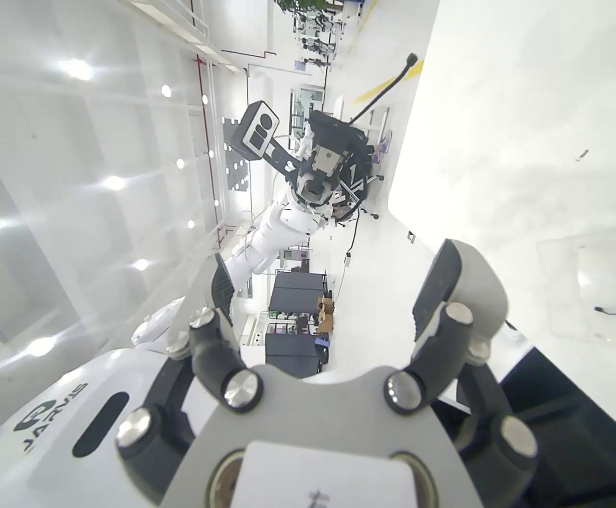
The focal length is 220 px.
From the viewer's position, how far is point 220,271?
104 mm

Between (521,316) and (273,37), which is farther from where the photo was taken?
(273,37)

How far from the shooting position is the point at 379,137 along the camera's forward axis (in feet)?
8.962

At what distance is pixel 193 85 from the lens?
5951mm

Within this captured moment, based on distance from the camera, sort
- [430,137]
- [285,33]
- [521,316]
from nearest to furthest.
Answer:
[521,316] → [430,137] → [285,33]

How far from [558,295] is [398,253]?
188.1cm

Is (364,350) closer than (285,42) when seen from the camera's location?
Yes

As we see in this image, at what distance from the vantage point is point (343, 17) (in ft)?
15.688

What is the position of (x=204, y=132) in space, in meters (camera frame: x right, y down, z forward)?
(-3.724, -3.229, 6.539)

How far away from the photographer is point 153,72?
4764mm

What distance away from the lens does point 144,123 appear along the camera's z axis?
15.140 ft

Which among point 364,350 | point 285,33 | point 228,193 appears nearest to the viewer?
point 364,350

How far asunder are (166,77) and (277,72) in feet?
9.518

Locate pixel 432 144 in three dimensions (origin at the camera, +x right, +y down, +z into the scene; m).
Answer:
(0.247, -0.219, 0.499)

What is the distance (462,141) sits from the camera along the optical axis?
0.404m

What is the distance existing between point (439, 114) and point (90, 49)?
601.3 cm

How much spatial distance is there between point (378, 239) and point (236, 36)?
7.285m

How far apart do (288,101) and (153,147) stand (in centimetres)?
392.9

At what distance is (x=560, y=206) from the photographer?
0.793 feet

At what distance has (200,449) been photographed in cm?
4.8

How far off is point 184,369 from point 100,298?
5723mm

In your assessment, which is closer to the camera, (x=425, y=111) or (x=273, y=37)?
(x=425, y=111)

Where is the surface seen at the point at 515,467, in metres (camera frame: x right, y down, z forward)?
(0.043, 0.052, 0.048)
